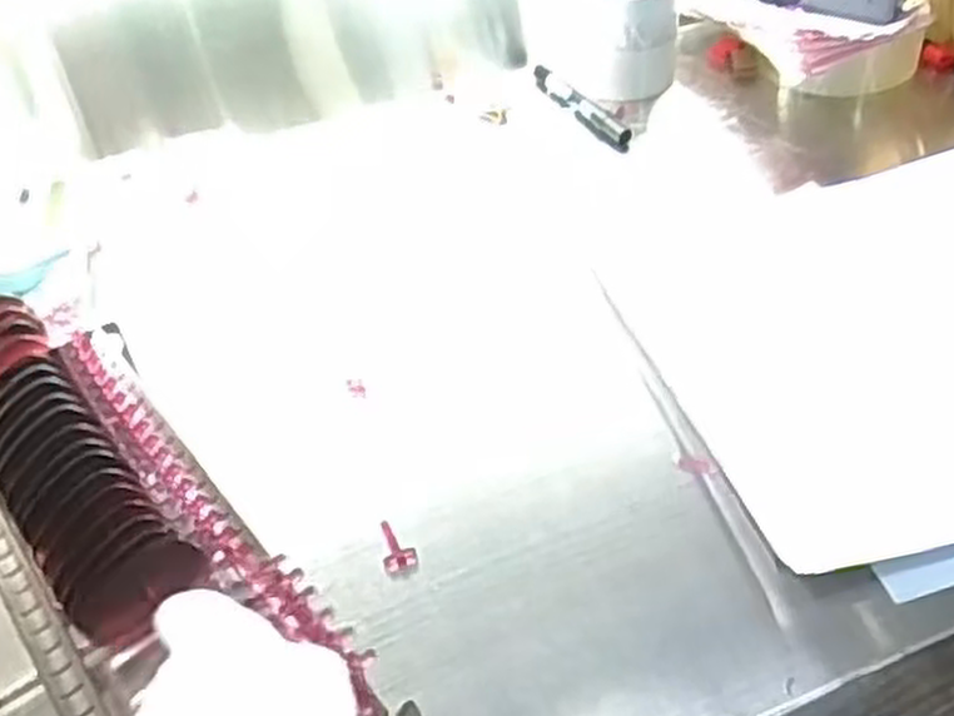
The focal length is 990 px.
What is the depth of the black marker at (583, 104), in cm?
82.1
